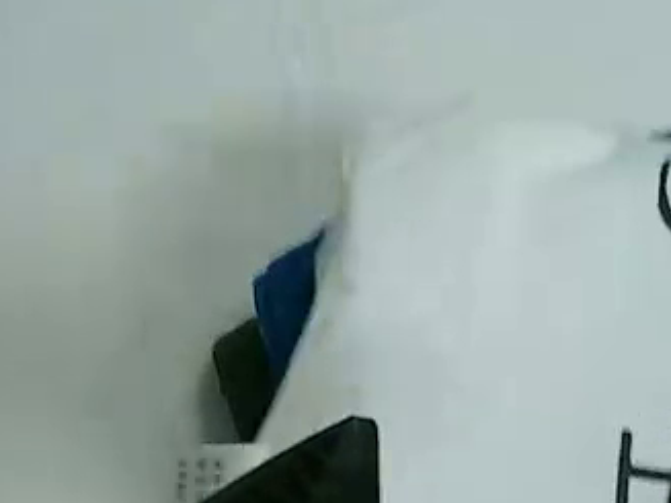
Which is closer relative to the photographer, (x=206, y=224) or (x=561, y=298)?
(x=561, y=298)

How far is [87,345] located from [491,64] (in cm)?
15.8

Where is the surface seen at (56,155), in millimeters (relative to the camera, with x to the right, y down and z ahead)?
(-88, -30, 307)

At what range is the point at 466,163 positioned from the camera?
21.6cm

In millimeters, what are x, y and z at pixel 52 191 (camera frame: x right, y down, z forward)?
(-88, -18, 304)

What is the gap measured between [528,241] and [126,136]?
0.150 m

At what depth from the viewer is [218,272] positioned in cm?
29.5

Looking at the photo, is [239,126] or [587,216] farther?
[239,126]

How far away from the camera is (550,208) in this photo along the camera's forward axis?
0.214 meters

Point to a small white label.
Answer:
(195,477)

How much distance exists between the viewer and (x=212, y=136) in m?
0.307

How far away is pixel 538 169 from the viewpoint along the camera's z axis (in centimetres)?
21.7

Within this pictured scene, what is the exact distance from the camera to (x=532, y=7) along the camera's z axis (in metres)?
0.313

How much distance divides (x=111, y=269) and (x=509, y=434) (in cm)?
14.9

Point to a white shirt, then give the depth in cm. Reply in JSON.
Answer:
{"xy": [530, 296], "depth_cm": 20.8}

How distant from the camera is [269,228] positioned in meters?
0.298

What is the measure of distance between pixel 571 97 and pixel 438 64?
4.5 centimetres

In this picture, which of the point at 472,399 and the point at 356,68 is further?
the point at 356,68

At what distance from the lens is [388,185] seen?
0.216 m
